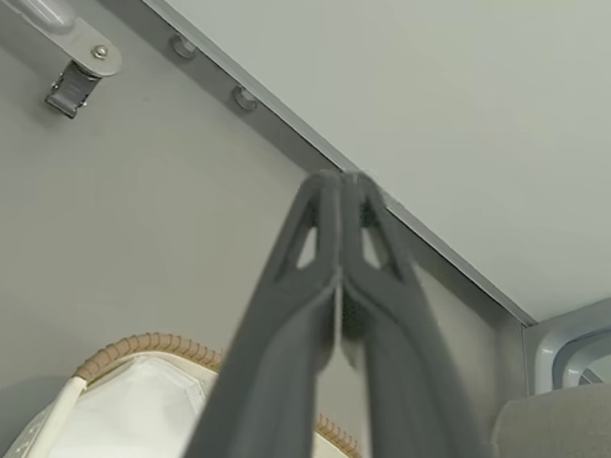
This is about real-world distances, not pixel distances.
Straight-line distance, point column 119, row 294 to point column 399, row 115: 36 cm.
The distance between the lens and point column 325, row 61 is 66 cm.
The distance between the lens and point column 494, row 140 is 69 cm.
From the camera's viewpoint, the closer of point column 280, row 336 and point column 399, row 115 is point column 280, row 336.
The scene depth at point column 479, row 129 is 68 cm.
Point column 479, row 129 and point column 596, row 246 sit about 25 cm from each other.
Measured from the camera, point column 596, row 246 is 78 cm away.
